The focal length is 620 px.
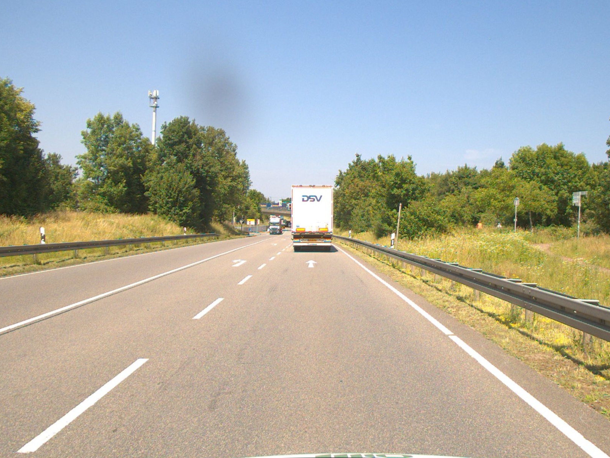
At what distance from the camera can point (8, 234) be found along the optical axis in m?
25.9

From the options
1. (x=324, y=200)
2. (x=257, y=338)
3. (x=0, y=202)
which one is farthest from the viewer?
(x=0, y=202)

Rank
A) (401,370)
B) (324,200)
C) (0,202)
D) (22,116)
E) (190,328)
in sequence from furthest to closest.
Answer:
(22,116), (0,202), (324,200), (190,328), (401,370)

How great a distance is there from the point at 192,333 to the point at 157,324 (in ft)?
3.37

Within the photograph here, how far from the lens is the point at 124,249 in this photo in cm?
3290

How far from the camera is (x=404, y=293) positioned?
548 inches

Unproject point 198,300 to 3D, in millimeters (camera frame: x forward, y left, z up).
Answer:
(12760, 2176, -1395)

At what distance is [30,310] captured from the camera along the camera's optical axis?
1094 cm

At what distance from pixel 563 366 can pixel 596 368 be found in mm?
327

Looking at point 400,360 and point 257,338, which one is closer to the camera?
point 400,360

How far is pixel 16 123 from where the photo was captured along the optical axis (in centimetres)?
4999

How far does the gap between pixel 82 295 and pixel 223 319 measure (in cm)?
469

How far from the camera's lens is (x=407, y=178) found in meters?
53.2

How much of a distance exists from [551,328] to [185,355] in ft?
17.6

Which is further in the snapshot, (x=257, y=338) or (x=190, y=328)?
(x=190, y=328)

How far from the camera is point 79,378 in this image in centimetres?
629

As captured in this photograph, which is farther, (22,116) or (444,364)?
(22,116)

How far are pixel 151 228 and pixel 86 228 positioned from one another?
13859 millimetres

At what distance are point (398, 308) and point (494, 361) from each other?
14.5 ft

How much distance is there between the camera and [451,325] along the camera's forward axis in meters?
9.40

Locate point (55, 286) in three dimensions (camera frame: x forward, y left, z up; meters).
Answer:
(15.29, 6.08, -1.33)

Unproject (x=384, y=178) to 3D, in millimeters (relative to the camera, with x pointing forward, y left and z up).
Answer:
(53270, -6866, 4200)

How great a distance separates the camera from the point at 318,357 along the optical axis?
7179 millimetres
